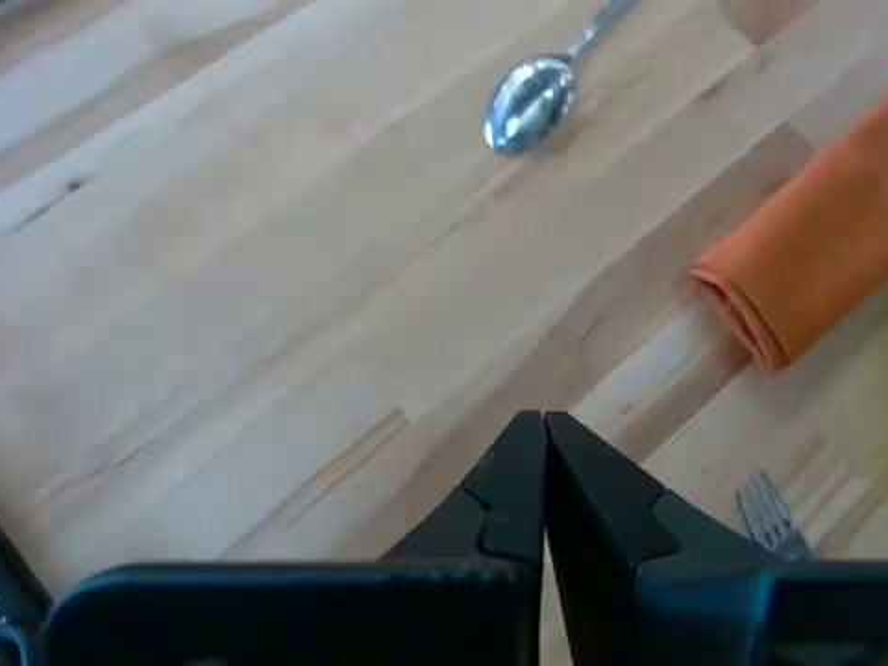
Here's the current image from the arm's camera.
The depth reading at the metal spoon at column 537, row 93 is 33 cm.
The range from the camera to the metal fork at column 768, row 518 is 31 cm.
